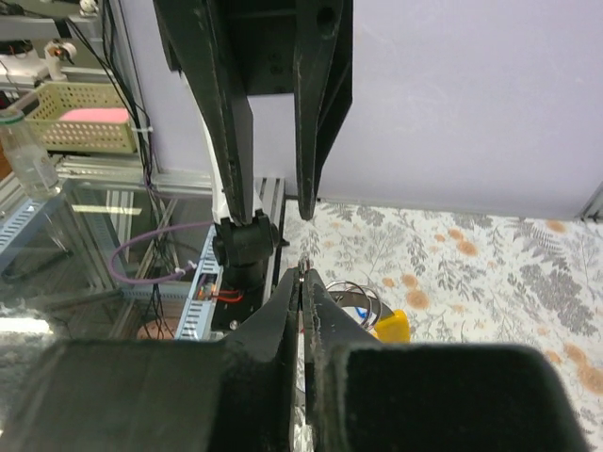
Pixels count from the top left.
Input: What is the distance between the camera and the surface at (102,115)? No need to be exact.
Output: 35 inches
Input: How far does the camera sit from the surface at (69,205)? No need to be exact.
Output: 29 inches
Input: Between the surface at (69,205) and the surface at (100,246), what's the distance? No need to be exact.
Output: 6 inches
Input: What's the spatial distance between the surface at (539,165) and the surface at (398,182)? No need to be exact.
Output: 12 inches
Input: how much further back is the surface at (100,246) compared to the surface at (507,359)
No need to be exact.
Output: 25 inches
